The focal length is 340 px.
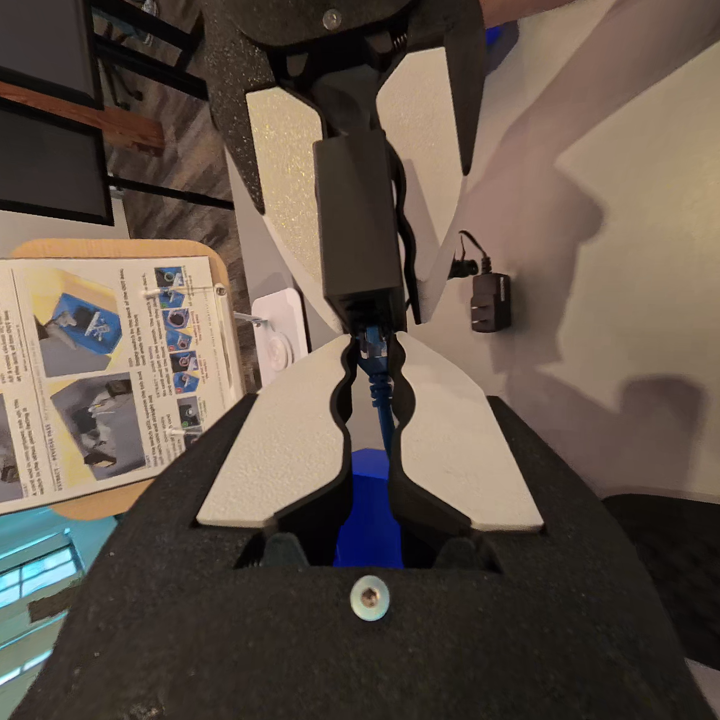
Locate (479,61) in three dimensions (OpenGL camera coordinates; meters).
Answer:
(0.040, 0.100, -0.112)

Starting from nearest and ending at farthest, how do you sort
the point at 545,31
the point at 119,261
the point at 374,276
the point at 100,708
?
the point at 100,708, the point at 374,276, the point at 545,31, the point at 119,261

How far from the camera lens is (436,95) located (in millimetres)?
116

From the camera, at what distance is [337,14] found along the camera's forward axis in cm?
11.2

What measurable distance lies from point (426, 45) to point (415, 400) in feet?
0.393

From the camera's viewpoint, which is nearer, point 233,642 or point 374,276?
point 233,642

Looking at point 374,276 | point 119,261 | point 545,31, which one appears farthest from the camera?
point 119,261

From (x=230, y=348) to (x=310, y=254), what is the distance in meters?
0.379

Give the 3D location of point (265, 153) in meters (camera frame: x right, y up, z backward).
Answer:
(-0.035, 0.076, -0.127)

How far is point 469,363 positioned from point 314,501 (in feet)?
1.103

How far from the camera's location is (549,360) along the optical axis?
0.317 metres

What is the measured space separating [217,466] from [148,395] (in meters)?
0.446

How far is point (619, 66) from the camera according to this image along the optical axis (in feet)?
0.832

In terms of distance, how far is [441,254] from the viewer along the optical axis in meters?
0.128

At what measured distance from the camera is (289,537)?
0.199 ft

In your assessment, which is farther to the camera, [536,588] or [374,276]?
[374,276]

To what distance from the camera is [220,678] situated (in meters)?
0.042

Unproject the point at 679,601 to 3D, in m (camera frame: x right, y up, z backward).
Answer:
(0.253, -0.192, -0.255)

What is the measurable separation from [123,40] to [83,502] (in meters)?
4.048

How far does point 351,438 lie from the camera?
0.535 meters

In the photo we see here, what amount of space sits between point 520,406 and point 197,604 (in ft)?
1.145

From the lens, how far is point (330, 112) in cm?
14.1

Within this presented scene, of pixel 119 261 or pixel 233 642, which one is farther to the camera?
pixel 119 261
